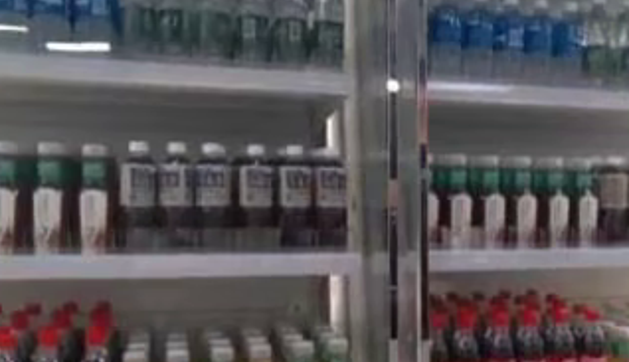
So how far away from us is pixel (194, 319) in this picture?
[a] 0.20 m [b] 1.43 m [c] 0.38 m [d] 0.74 m
=> [b]
Relative to the camera, is pixel (56, 214) nearer than pixel (483, 321)?
[a] No [b] Yes
=> [b]
Out of pixel (34, 101) and pixel (196, 248), which one is the farther away?
[a] pixel (34, 101) [b] pixel (196, 248)
=> [a]
